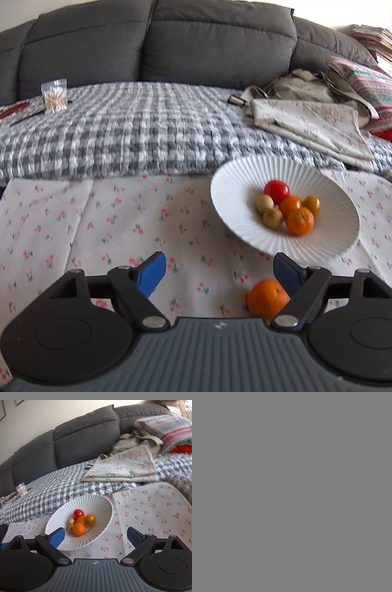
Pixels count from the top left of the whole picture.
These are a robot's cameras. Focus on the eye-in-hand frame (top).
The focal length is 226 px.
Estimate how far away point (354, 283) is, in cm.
7.7
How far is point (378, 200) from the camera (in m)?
0.376
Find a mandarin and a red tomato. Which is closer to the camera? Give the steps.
Mandarin: pixel (300, 222), depth ≈ 27.2 cm
Red tomato: pixel (276, 189), depth ≈ 32.0 cm
Comparison: 27.2 < 32.0
Closer to the camera: mandarin
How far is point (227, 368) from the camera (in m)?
0.043
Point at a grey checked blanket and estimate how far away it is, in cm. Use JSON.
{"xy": [132, 136], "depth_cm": 35.5}
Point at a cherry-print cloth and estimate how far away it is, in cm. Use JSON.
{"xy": [72, 229], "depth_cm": 25.5}
